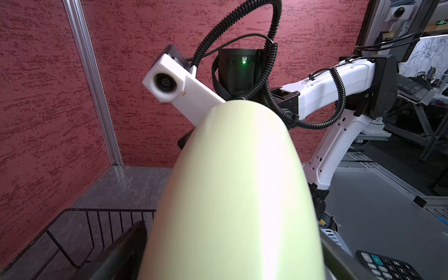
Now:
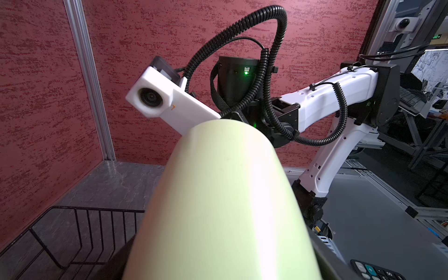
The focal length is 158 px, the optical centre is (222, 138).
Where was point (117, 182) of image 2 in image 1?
[125, 185]
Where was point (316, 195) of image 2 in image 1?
[318, 187]
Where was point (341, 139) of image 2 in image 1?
[341, 131]
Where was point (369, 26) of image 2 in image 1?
[364, 17]
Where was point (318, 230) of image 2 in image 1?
[322, 223]
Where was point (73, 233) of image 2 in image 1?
[85, 235]
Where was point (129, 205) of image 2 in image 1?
[136, 206]
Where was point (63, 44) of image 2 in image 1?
[69, 57]
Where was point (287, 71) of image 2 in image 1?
[284, 68]
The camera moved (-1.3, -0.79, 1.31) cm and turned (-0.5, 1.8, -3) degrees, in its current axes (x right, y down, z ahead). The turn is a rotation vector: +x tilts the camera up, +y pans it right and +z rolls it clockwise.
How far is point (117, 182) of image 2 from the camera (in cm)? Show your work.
Same point in image 1: (125, 185)
Lens distortion: small
Corrected for the turn = (125, 185) rotated by (0.5, -1.8, 3) degrees = (116, 179)
Disparity in y = 179 - 182 = -3 px, too small to triangulate
Depth by eye ≈ 58.7 cm
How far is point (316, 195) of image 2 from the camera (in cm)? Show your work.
Same point in image 1: (318, 187)
Lens distortion: small
Corrected for the turn = (318, 187) rotated by (0.5, -1.8, 3) degrees = (308, 189)
Disparity in x = 308 - 316 = -8 px, too small to triangulate
Depth by eye ≈ 39.1 cm
